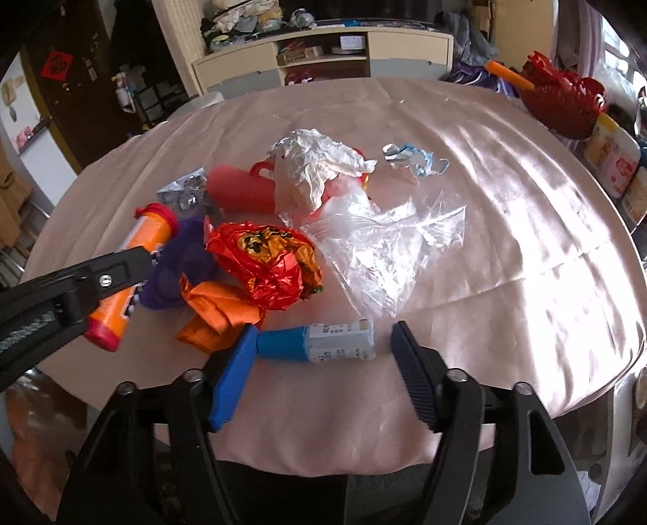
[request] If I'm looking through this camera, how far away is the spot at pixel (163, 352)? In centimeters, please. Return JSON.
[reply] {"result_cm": 12.9}
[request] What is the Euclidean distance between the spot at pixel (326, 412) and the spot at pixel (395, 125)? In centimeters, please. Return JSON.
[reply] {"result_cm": 27.4}
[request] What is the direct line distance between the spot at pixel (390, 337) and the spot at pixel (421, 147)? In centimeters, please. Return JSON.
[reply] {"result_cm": 18.6}
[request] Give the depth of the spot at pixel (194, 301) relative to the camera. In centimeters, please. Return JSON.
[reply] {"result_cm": 11.1}
